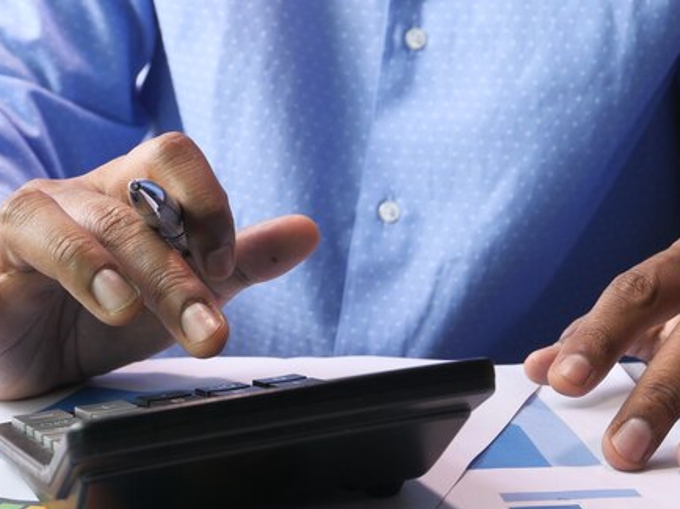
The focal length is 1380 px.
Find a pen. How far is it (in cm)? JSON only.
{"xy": [159, 212], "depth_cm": 54.8}
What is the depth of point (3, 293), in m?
0.612
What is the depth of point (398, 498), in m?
0.470
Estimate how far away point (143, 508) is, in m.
0.418
